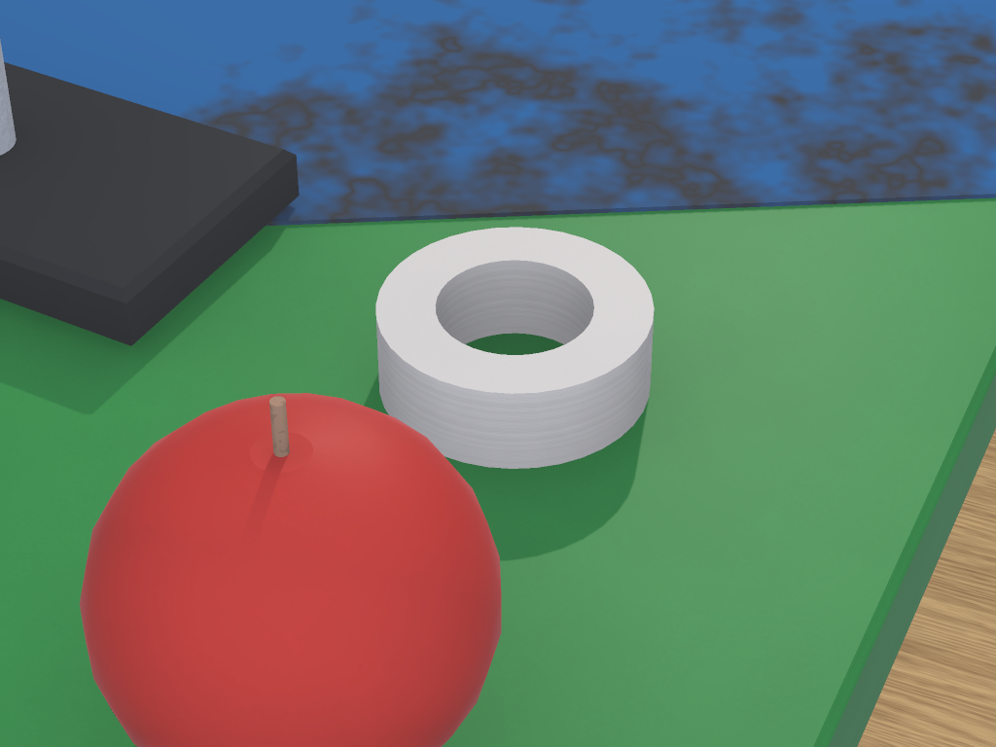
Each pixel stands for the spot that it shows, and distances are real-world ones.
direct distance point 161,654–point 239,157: 0.186 metres
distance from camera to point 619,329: 0.452 metres
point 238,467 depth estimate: 0.352 metres
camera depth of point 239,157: 0.507 metres
